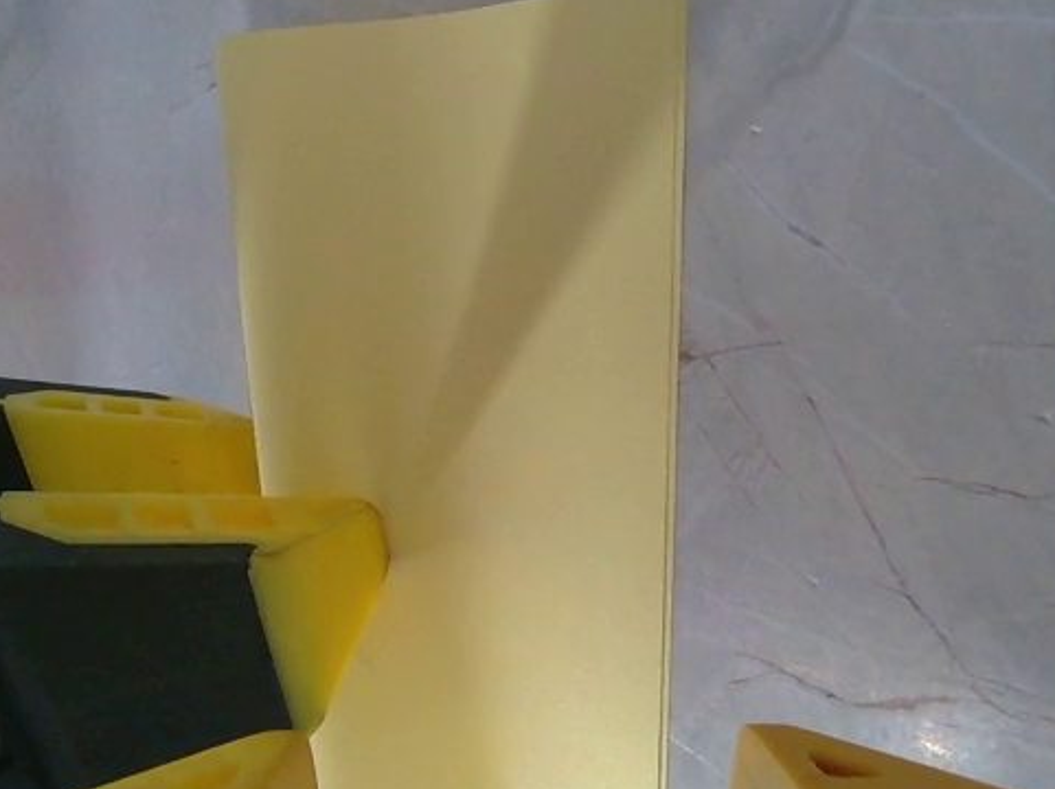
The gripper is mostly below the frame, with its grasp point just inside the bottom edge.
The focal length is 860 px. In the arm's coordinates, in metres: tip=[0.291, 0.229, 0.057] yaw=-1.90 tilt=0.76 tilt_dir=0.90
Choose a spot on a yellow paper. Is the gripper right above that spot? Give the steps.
Yellow paper: at (457, 185)
Where the gripper would land: (733, 634)
Error right in the image ≈ -0.052 m
Error up in the image ≈ 0.067 m
Image right, in the arm's axes = (cos(yaw), sin(yaw)) = (cos(-1.90), sin(-1.90)) = (-0.323, -0.946)
Image up, in the arm's axes = (-sin(yaw), cos(yaw)) = (0.946, -0.323)
Move = error right × image right + error up × image up = -0.052 × (-0.323, -0.946) + 0.067 × (0.946, -0.323) = (0.080, 0.028) m
Goal = tip + move = (0.291, 0.229) + (0.080, 0.028) = (0.371, 0.257) m
Length of the move = √(0.080² + 0.028²) = 0.085 m
Lined up (within 0.02 m)? 0.085 ≥ 0.02, so no
